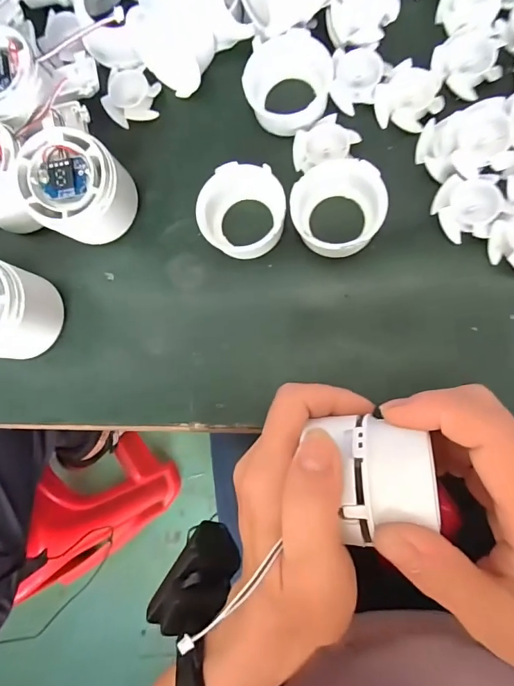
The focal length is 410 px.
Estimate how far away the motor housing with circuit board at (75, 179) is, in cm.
25.8
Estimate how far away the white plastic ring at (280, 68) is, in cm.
26.4
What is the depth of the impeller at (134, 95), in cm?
29.1
